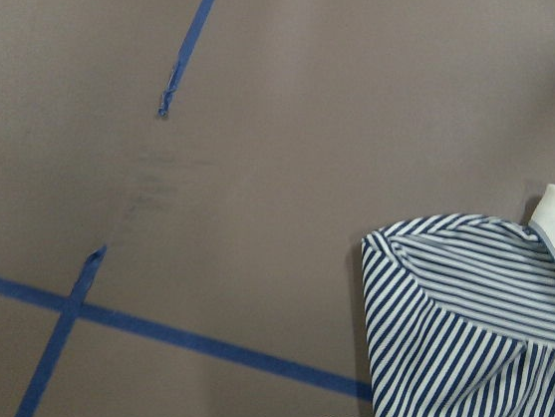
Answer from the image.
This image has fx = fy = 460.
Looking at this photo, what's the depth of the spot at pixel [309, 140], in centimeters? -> 35.7
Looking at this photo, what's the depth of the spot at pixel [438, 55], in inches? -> 16.0
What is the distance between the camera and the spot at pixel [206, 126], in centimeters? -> 35.3
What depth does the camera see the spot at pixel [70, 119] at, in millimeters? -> 343
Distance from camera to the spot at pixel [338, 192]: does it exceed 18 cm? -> Yes.
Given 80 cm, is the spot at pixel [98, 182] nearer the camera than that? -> Yes.
